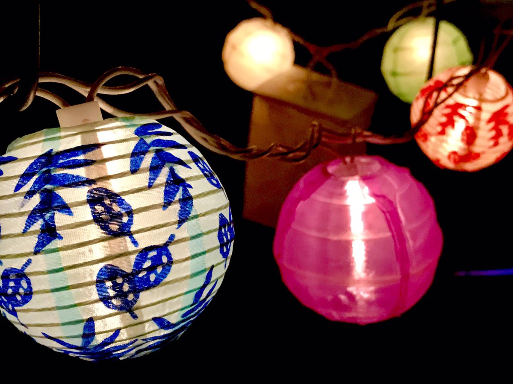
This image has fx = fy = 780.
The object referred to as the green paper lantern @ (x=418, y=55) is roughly 75 mm long.
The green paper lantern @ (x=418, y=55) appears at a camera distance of 662 mm.
